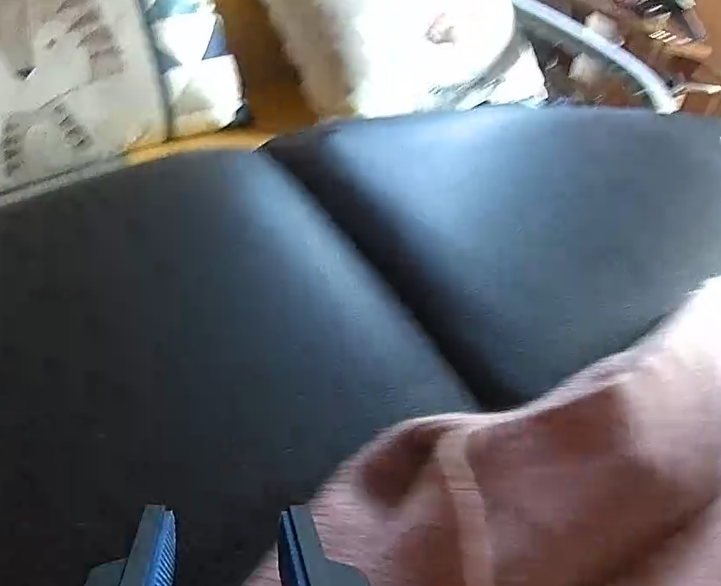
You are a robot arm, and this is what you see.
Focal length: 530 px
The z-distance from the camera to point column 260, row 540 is 0.151 m.
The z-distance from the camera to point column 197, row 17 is 0.608 m.
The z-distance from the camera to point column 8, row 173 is 0.521 m.
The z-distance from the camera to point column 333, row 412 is 0.191 m.
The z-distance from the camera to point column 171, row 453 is 0.167 m.
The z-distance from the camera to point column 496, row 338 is 0.234 m.
